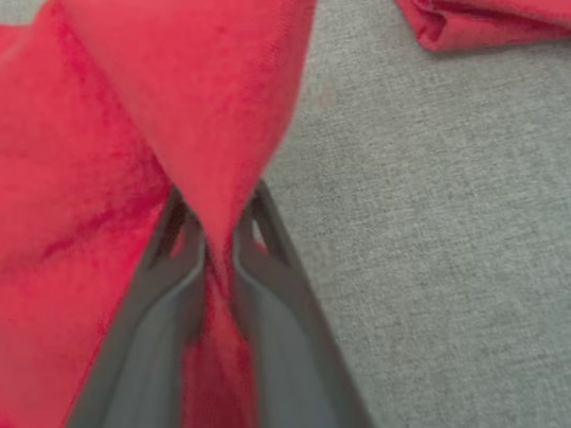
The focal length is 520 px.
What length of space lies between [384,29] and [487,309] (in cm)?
10.3

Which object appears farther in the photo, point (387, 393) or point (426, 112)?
point (426, 112)

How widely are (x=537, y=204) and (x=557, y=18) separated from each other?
0.060 m

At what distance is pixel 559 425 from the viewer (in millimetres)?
158

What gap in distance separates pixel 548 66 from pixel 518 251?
66 millimetres

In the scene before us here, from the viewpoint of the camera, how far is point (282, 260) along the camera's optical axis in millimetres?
83

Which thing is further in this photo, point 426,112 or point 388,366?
point 426,112

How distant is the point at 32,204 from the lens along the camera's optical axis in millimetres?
115

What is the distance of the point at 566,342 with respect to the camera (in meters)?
0.163

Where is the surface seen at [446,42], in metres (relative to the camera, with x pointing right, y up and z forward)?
(0.054, 0.058, 0.181)

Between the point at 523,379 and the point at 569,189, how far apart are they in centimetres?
5.9

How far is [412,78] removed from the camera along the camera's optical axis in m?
0.190

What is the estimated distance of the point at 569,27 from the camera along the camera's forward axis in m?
0.177

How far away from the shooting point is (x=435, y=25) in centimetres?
19.0

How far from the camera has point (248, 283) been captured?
0.078 m

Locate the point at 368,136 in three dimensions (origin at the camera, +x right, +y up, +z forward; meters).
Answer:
(0.028, 0.027, 0.185)

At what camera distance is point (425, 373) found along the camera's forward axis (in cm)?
16.4

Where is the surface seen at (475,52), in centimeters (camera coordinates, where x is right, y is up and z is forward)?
(6.7, 5.8, 19.2)

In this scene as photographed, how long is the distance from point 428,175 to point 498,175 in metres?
0.021

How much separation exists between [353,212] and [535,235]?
0.174ft
